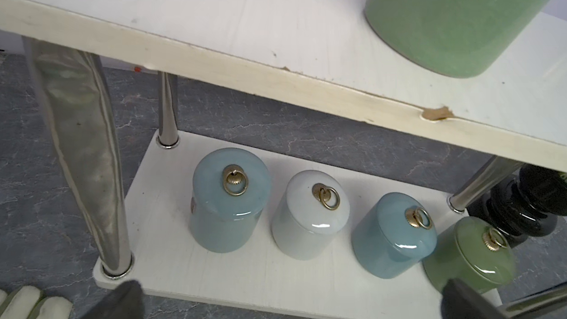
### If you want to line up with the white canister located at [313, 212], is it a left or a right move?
Right, I think.

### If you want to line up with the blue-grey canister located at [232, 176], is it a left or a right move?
Left, I think.

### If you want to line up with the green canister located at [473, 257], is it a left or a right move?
Right, I think.

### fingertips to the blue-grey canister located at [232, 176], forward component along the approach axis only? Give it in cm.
Roughly 19 centimeters.

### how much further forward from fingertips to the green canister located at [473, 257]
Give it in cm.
Looks like 18 centimeters.

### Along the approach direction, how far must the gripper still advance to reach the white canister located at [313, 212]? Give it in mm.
Close to 184 millimeters.

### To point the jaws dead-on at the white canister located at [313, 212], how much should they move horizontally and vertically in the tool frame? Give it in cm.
The alignment correction needed for the white canister located at [313, 212] in gripper coordinates is 3 centimeters right and 13 centimeters down.

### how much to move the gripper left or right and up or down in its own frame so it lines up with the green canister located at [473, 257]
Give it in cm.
It's 21 centimeters right and 20 centimeters down in the gripper's frame.

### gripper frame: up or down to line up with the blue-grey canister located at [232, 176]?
Go down.

